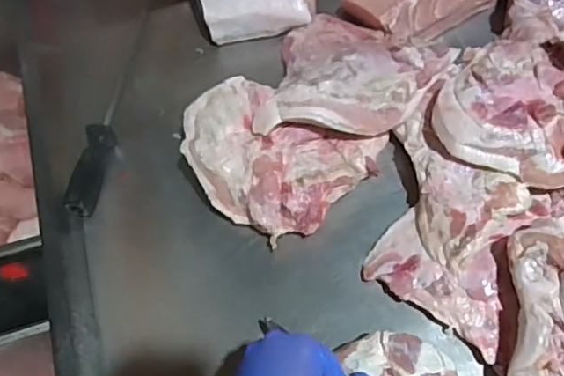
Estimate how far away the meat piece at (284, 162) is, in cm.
70.6
